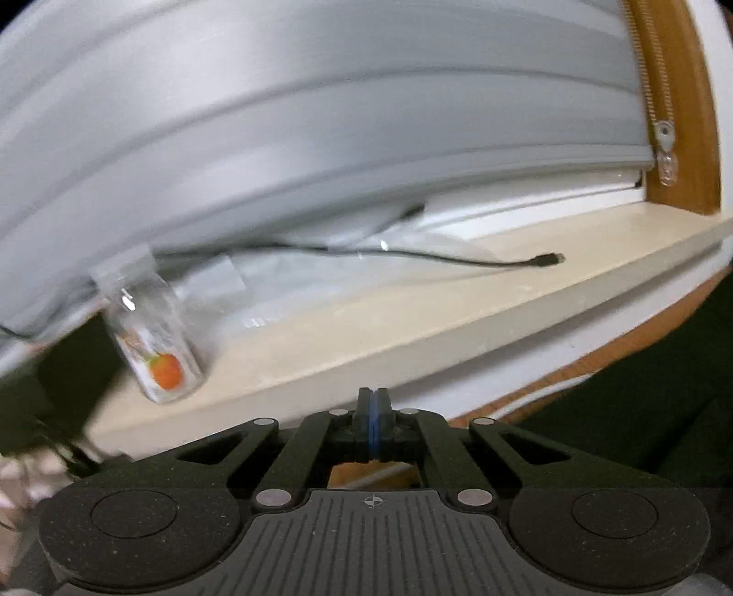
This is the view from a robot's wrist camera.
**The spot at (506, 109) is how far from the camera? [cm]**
About 26.2 cm

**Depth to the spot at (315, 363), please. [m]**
About 0.184 m

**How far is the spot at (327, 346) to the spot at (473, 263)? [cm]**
About 11.8 cm

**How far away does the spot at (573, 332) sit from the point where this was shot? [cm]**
About 28.7 cm

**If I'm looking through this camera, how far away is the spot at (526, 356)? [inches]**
About 10.9 in

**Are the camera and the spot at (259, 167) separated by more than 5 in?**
Yes

